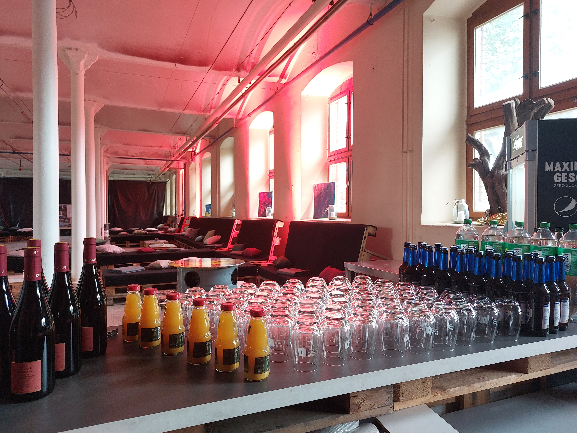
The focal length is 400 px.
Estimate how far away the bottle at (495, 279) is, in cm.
131.8
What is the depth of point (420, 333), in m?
1.052
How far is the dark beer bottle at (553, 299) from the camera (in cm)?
127.9
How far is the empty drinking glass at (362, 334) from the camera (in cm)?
106.7
